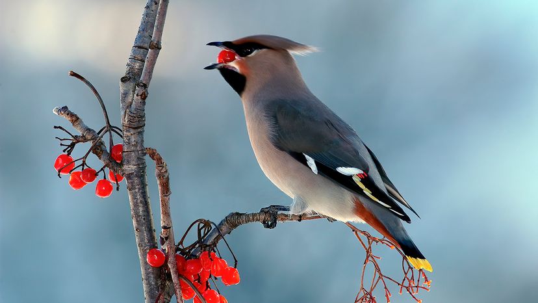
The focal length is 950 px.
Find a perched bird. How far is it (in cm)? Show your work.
Pixel: (310, 142)
Opposite edges: (225, 41), (425, 269)
Apparent size = sqrt((425 - 225)^2 + (269 - 41)^2) = 303 px
Physical size: about 18.0 cm
Depth = focal length * physical size / apparent size = 950 * 18.0 / 303 = 56.4 cm
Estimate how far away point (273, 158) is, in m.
0.564
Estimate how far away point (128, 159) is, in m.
0.426
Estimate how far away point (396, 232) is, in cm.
52.7
